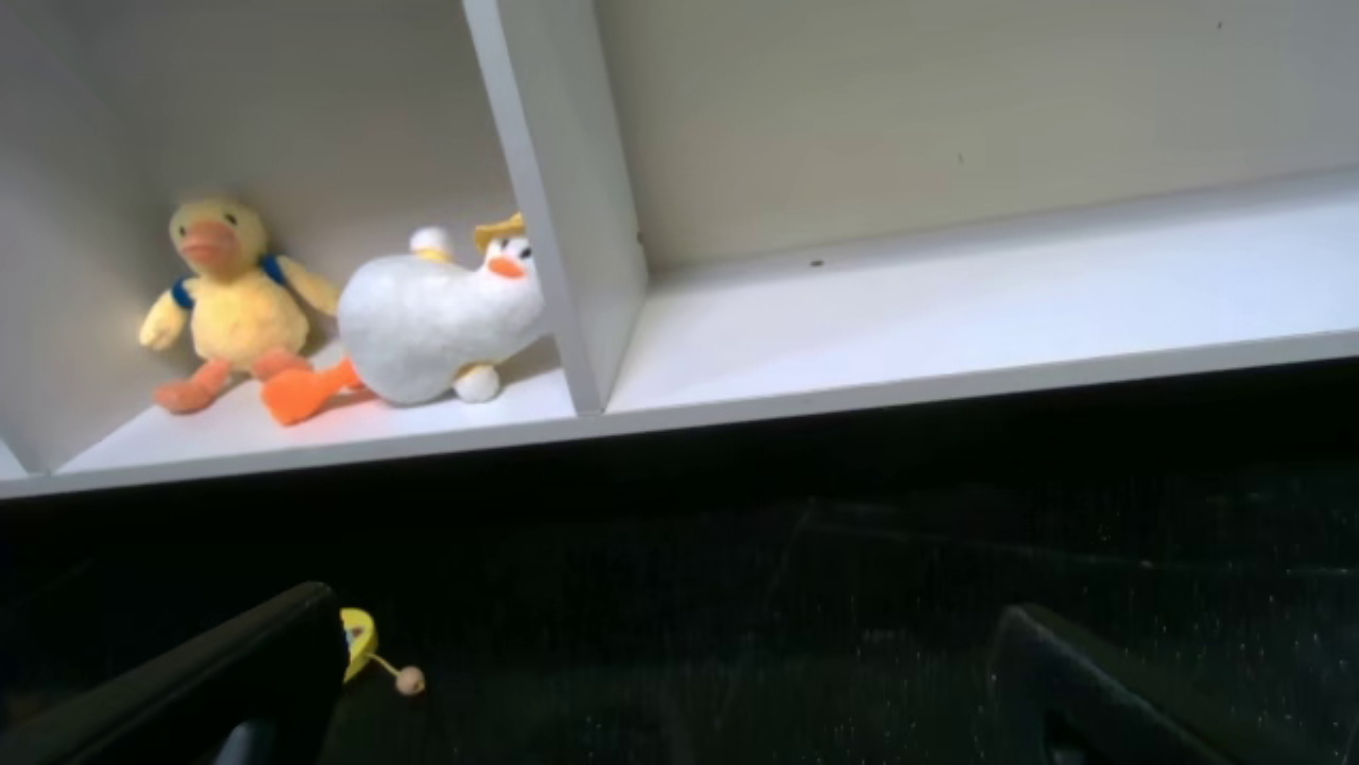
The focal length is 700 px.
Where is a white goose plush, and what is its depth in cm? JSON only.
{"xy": [440, 319], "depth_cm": 33.7}
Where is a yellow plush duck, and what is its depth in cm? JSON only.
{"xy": [247, 328], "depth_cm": 42.3}
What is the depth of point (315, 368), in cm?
43.2
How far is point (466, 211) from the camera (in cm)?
46.8
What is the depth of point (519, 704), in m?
0.30
